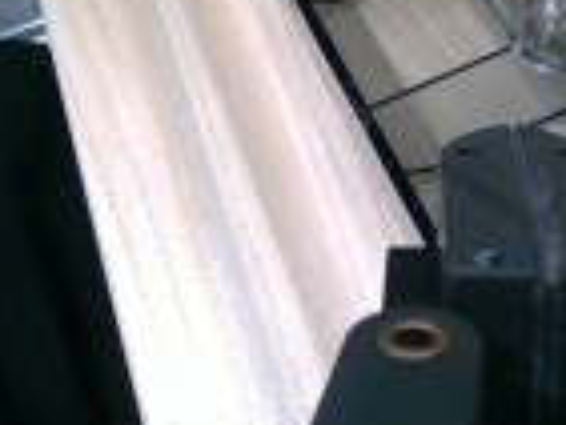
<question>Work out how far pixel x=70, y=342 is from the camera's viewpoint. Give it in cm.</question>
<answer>28.8</answer>
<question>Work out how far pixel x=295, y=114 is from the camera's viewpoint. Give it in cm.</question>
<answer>19.6</answer>
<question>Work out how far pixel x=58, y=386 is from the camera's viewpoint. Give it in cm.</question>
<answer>28.3</answer>
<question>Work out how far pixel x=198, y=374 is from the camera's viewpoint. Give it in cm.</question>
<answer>16.7</answer>
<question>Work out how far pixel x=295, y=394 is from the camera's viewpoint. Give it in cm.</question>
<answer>15.9</answer>
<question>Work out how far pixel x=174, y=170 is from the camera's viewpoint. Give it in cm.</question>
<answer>19.6</answer>
